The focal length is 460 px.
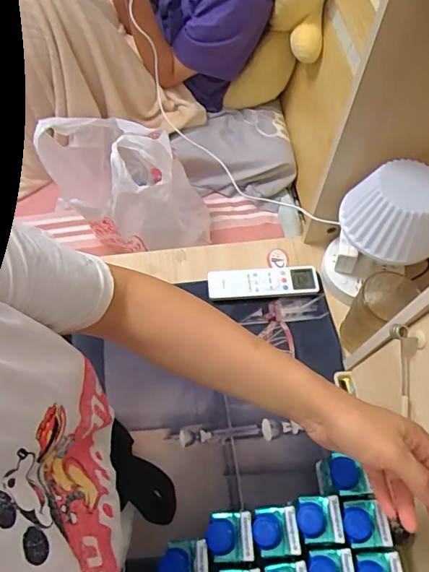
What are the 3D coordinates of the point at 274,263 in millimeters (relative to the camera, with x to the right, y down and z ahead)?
(99, -38, 760)

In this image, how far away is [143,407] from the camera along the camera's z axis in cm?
64.1

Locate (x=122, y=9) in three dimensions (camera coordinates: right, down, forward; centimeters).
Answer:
(-22.5, -67.6, 111.2)

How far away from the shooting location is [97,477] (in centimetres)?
40.8

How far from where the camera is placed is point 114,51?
3.348ft

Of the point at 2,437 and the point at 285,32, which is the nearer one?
the point at 2,437

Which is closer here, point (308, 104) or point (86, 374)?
point (86, 374)

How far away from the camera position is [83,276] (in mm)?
367

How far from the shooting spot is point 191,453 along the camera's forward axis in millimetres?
621

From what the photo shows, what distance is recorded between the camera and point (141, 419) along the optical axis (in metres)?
0.633

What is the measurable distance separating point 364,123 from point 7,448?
0.535 metres

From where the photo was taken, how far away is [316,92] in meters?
1.053

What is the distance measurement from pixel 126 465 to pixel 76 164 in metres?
0.762

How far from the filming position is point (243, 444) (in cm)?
62.9

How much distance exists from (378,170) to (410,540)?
1.467 ft

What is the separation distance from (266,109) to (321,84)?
0.201 m

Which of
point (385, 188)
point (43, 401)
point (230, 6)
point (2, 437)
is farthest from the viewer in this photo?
point (230, 6)

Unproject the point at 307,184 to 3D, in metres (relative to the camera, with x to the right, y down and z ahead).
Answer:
(0.236, -0.258, 1.157)

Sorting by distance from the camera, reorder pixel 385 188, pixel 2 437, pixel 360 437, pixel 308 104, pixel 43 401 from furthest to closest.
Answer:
1. pixel 308 104
2. pixel 385 188
3. pixel 360 437
4. pixel 43 401
5. pixel 2 437

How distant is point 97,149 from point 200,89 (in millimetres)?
321

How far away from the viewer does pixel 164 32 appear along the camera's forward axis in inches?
44.56

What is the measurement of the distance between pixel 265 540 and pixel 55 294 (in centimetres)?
34.1

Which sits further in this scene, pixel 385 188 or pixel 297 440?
pixel 297 440
